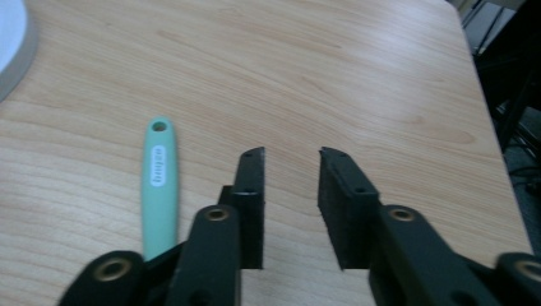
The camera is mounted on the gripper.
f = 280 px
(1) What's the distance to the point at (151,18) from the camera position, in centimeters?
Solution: That's 21.5 centimeters.
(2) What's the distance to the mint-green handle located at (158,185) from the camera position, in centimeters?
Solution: That's 13.3 centimeters.
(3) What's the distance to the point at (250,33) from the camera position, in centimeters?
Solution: That's 22.7 centimeters.
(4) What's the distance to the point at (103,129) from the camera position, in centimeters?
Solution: That's 15.3 centimeters.
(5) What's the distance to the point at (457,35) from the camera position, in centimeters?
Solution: That's 30.2 centimeters.
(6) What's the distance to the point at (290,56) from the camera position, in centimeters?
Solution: That's 22.0 centimeters.
